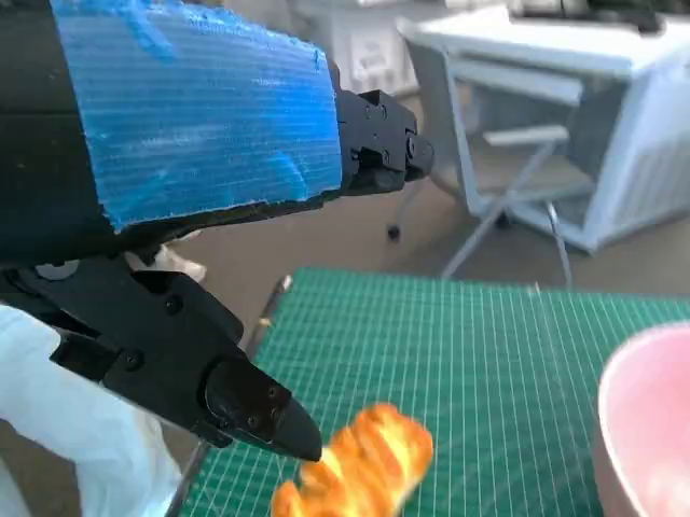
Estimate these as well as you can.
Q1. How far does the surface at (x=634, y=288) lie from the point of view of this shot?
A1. 151.0 cm

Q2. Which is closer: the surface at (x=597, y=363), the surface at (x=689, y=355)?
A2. the surface at (x=689, y=355)

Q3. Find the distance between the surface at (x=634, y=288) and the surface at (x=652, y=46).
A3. 82.2 cm

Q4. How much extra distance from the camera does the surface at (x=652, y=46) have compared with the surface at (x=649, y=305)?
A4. 65.8 cm

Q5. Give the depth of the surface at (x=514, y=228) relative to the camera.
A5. 188.3 cm

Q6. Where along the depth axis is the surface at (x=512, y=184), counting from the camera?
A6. 120.7 cm

